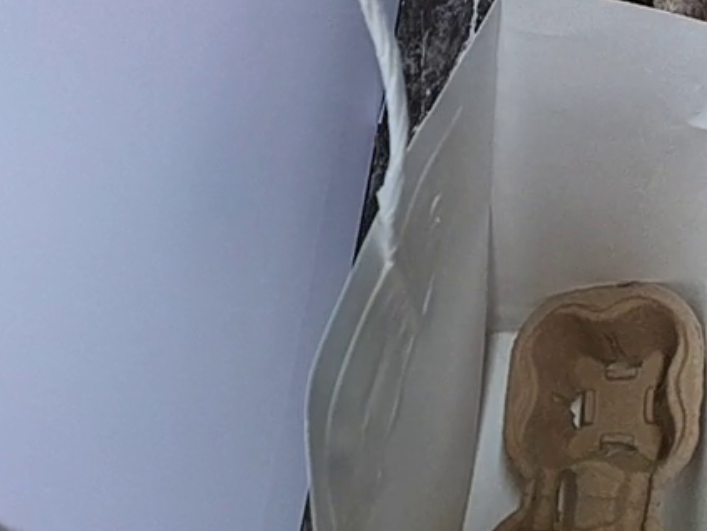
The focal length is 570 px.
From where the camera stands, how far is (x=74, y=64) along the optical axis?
1.732 feet

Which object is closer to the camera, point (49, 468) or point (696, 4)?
point (696, 4)

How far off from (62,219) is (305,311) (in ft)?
0.97

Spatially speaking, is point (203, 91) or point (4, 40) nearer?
point (4, 40)

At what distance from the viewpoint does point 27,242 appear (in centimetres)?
51.6

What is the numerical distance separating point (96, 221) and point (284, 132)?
0.772 feet

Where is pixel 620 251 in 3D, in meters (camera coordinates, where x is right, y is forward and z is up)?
(0.108, 0.216, 0.007)

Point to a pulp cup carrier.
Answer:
[600, 485]

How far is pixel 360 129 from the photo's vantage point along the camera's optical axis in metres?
0.70

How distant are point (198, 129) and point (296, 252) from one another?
0.596ft

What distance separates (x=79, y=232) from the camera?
21.34 inches

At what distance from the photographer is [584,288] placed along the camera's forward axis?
0.786 ft

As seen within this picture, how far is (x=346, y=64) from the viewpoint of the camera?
68.4cm

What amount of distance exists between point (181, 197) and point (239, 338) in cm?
17.0

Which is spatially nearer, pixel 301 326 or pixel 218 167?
pixel 218 167

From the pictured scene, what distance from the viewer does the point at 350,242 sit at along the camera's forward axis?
2.291 feet

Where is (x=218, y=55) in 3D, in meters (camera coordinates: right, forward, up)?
(-0.148, 0.605, 0.238)

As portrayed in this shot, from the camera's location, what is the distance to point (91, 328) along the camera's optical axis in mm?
552
